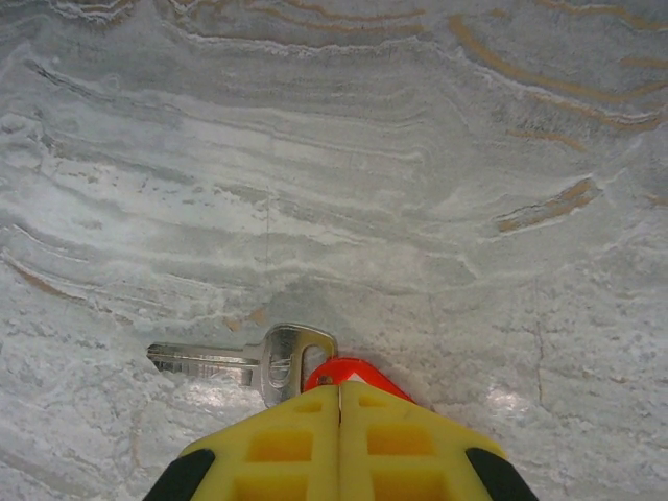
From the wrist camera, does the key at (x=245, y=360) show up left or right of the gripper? left
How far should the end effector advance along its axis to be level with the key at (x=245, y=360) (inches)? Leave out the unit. 0.7
